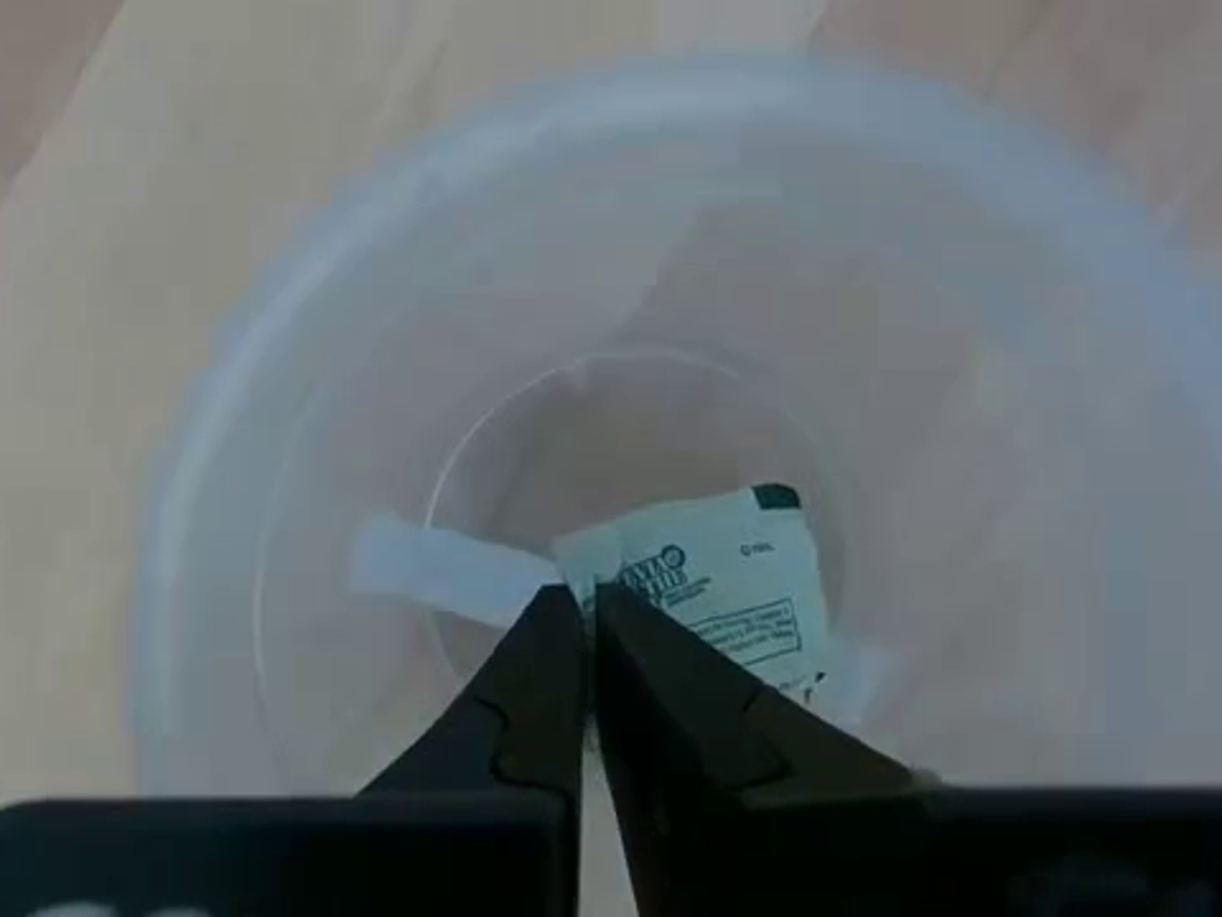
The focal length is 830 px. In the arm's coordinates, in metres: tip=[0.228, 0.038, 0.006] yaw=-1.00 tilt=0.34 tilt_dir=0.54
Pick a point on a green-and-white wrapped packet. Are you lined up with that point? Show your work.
Green-and-white wrapped packet: at (714, 584)
Where the gripper would land: (566, 591)
Gap right in the picture ≈ 0.019 m
Gap up in the picture ≈ 0.003 m
Picture right, in the arm's axes = (cos(yaw), sin(yaw)) = (cos(-1.00), sin(-1.00)) = (0.540, -0.841)
Picture up, in the arm's axes = (-sin(yaw), cos(yaw)) = (0.841, 0.540)
Move = gap right × picture right + gap up × picture up = 0.019 × (0.540, -0.841) + 0.003 × (0.841, 0.540) = (0.013, -0.014) m
New position = tip + move = (0.228, 0.038) + (0.013, -0.014) = (0.241, 0.024) m
Length of the move = √(0.013² + (-0.014)²) = 0.019 m
Lined up (within 0.02 m)? 0.019 < 0.02, so yes
